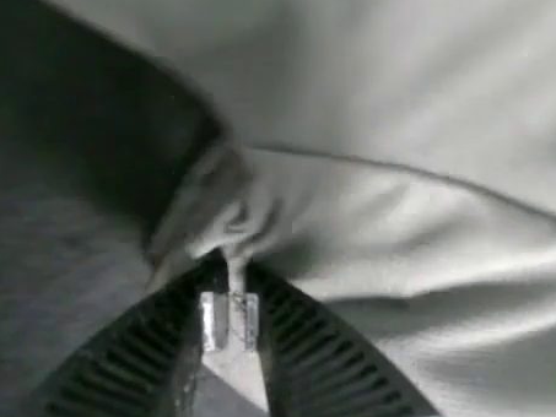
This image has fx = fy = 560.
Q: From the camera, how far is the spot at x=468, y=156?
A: 13.5 centimeters
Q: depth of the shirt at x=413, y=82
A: 12.9 centimeters
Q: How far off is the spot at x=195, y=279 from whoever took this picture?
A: 12.1 centimeters
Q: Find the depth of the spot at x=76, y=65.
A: 13.1 centimeters
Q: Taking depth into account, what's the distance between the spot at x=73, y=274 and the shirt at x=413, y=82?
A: 9.8 centimeters
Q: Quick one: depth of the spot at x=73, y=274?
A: 14.5 centimeters
